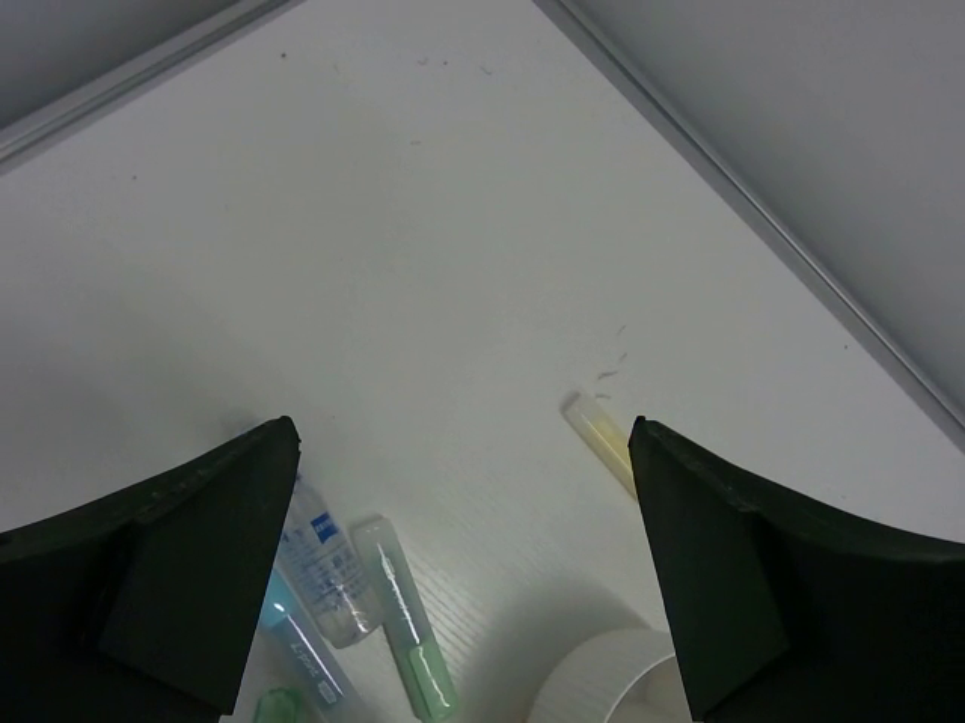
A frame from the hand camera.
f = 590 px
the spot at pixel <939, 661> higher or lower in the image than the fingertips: lower
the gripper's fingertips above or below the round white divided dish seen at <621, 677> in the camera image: above
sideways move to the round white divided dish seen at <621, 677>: right: 73 mm
